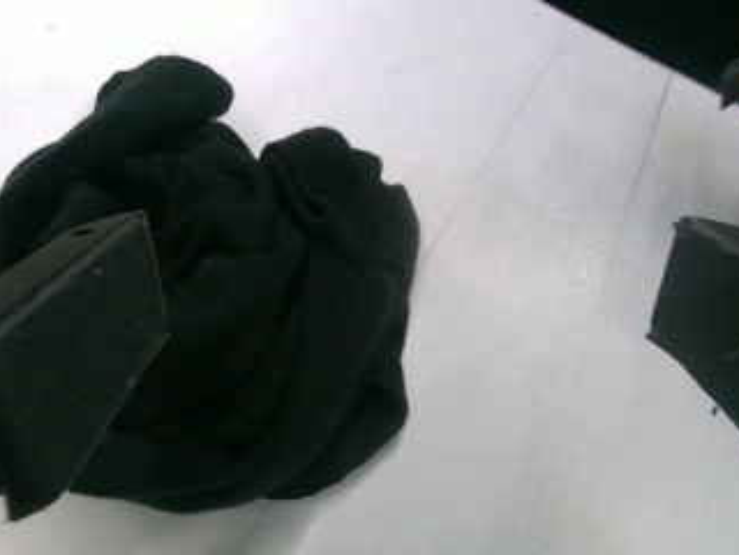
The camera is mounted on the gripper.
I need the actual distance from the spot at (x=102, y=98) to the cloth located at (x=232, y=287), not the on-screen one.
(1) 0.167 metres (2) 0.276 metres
1
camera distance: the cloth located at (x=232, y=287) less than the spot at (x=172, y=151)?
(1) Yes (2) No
1
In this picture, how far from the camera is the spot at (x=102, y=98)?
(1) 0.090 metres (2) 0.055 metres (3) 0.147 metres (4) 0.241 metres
4
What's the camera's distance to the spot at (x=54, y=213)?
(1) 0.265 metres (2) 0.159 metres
2
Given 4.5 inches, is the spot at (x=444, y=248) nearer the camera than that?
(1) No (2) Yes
1
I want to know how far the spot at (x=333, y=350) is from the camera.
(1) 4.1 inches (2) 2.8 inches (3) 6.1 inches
3
